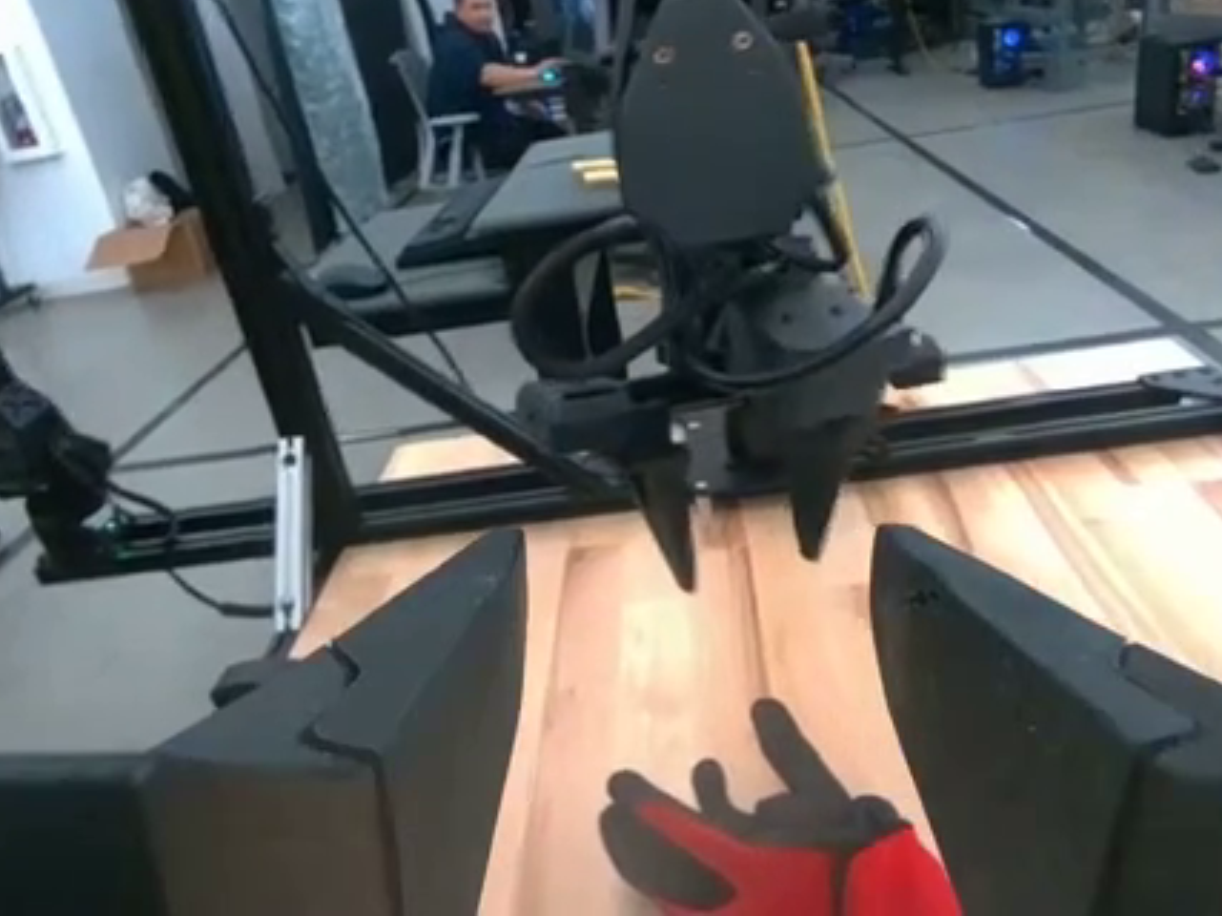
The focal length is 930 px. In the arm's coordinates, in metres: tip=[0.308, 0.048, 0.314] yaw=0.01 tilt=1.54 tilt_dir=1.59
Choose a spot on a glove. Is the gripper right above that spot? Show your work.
Glove: at (782, 845)
Going straight down, the gripper lands: below the image
Offset right in the image ≈ 0.016 m
Offset up in the image ≈ 0.191 m
Image right, in the arm's axes = (cos(yaw), sin(yaw)) = (cos(0.01), sin(0.01)) = (1.000, 0.010)
Image up, in the arm's axes = (-sin(yaw), cos(yaw)) = (-0.010, 1.000)
Move = offset right · image right + offset up · image up = 0.016 · (1.000, 0.010) + 0.191 · (-0.010, 1.000) = (0.014, 0.191) m
Target = tip + move = (0.308, 0.048) + (0.014, 0.191) = (0.322, 0.239) m
Distance to move = √(0.014² + 0.191²) = 0.192 m
Lined up (within 0.02 m)? 0.192 ≥ 0.02, so no
